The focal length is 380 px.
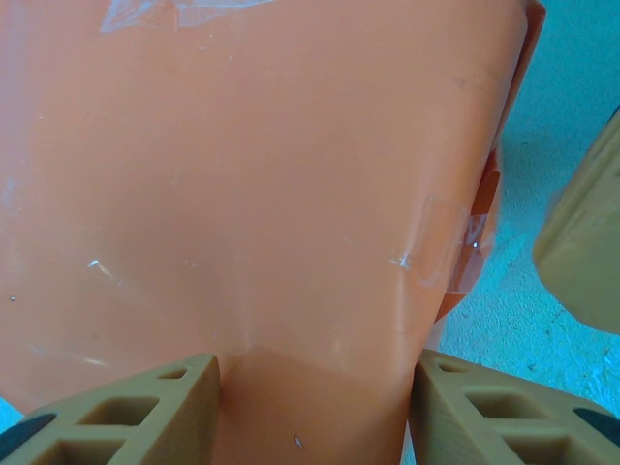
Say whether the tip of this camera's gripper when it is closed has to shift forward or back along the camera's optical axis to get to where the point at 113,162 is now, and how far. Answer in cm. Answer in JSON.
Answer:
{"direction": "forward", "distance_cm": 2.5}

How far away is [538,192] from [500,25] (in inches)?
3.19

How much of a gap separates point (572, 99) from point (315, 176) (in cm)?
12.0

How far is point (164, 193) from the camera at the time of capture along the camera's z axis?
0.110 metres

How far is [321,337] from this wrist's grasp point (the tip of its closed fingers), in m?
0.016

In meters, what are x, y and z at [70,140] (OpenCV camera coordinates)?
(-0.080, -0.030, 0.127)

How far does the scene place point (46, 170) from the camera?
128mm

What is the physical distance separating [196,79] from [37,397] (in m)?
0.108

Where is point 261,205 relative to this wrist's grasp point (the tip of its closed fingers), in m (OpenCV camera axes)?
(-0.012, -0.040, 0.002)

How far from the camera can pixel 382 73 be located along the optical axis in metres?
0.089

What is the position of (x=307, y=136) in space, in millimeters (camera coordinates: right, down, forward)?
(0, -23, 94)

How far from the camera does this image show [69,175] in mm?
124

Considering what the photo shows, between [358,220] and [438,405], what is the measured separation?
0.040m

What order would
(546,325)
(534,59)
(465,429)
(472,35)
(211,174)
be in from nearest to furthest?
(465,429), (472,35), (211,174), (546,325), (534,59)

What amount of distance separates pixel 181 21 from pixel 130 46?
0.068ft

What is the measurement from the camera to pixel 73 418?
0.064 meters

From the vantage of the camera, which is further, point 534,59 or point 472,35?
point 534,59

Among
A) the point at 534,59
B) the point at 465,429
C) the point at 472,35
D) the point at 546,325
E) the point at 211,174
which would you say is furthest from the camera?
the point at 534,59

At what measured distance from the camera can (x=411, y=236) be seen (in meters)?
0.079

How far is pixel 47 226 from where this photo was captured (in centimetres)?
12.3

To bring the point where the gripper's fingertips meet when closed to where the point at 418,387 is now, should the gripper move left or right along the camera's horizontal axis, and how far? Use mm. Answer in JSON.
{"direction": "right", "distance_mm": 23}

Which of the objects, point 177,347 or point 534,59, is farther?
point 534,59

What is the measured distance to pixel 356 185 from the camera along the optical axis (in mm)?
87

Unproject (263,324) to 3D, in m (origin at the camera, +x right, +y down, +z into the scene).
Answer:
(-0.010, 0.022, 0.089)

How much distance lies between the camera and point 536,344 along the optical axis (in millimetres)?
131

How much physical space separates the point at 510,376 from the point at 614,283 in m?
0.027

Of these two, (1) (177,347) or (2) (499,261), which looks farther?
(2) (499,261)
